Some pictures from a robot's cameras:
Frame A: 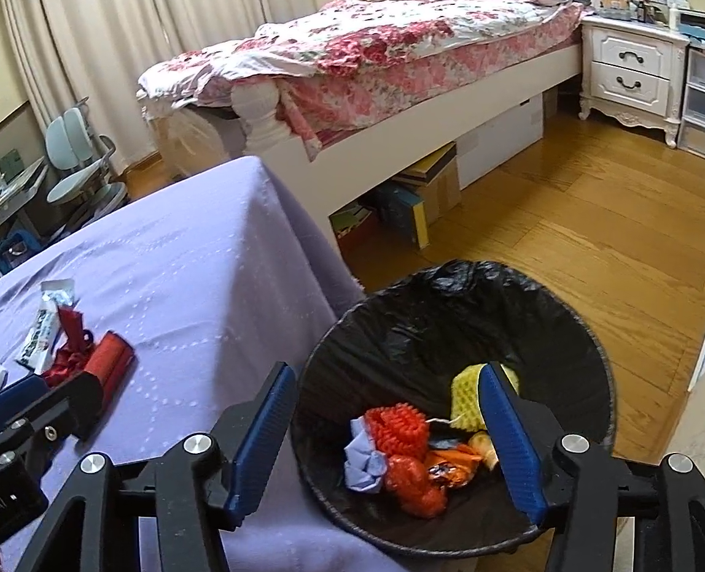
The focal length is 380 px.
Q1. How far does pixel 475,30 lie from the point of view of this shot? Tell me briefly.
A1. Looks like 87.3 cm.

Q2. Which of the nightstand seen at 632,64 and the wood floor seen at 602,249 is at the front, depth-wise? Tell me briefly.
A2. That would be the wood floor.

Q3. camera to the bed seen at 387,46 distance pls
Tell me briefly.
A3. About 74.5 cm from the camera.

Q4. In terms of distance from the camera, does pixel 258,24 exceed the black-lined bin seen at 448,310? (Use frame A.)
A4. Yes

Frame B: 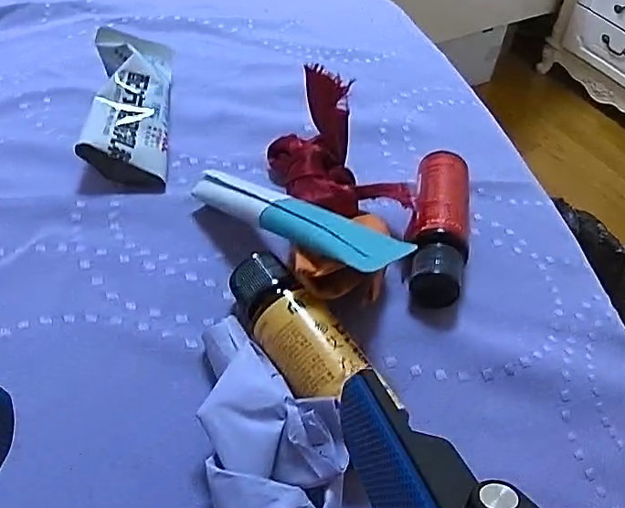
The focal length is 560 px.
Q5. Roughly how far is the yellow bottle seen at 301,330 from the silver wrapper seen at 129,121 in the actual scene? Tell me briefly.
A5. 12.3 cm or so.

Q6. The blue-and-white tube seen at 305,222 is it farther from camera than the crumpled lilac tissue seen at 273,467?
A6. Yes

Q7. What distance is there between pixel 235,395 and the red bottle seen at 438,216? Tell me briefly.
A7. Around 10.5 cm, point to point.

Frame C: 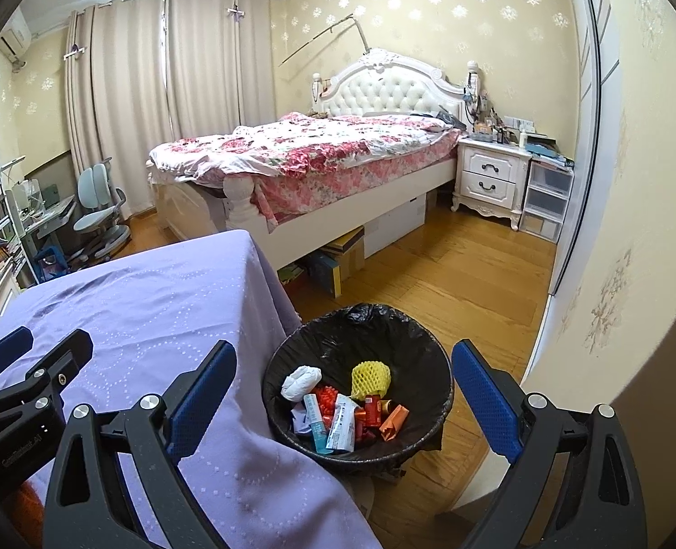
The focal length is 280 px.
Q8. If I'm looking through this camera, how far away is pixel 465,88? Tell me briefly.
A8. I'd estimate 165.6 cm.

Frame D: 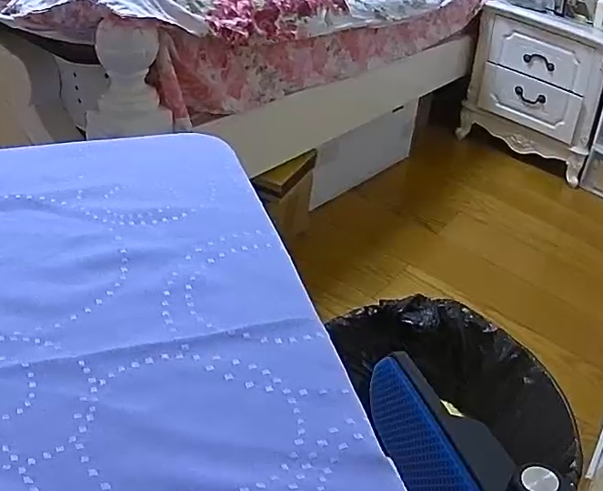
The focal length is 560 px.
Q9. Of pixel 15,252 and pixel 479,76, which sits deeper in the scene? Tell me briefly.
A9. Pixel 479,76 is the more distant one.

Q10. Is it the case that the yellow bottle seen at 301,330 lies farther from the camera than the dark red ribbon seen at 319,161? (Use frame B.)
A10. No

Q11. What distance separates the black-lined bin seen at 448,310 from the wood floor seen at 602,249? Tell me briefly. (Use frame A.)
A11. The distance is about 85.2 cm.

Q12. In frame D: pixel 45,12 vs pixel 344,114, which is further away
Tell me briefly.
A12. Pixel 344,114.

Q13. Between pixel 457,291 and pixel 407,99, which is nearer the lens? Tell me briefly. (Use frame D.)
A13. I'd say pixel 457,291.

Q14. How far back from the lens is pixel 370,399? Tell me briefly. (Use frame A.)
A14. Estimated at 36.2 cm.

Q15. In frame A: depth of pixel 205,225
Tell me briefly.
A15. Depth: 29.9 cm.

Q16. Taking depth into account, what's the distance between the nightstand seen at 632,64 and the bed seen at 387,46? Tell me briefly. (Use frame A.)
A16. 127.4 cm

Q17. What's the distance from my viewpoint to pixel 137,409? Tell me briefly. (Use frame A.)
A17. The camera is 17.8 cm from pixel 137,409.

